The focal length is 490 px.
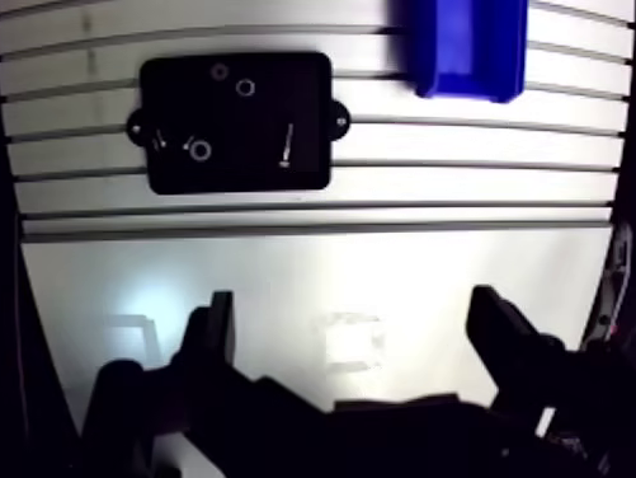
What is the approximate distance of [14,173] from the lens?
0.500 meters

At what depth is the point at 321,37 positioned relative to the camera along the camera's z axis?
486 millimetres

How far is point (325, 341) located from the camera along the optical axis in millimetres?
626

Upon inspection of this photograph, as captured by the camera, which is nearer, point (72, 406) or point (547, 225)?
point (547, 225)

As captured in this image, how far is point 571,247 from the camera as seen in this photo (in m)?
0.609

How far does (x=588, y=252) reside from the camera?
24.24 inches

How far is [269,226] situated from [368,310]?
0.167 metres

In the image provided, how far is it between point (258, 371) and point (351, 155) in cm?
31.0

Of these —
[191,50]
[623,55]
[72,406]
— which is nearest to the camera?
[191,50]

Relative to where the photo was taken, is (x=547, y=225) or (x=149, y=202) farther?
(x=547, y=225)

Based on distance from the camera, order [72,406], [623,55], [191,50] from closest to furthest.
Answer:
[191,50]
[623,55]
[72,406]

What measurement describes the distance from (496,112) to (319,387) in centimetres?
42.9

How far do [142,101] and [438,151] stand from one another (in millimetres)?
335

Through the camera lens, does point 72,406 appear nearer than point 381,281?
No

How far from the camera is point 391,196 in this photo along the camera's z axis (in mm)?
566

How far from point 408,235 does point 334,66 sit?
215 millimetres

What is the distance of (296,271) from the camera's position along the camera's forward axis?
582 millimetres

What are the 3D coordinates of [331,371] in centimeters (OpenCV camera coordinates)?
(2.1, 18.0, 64.8)

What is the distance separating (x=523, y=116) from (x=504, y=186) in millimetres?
91

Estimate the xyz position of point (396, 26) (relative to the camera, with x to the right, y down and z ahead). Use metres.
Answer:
(0.089, -0.229, 0.487)

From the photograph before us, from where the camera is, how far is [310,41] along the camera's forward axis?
0.486 m

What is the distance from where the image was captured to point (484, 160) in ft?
1.848

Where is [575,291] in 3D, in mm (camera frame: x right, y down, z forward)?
(379, 75, 639)
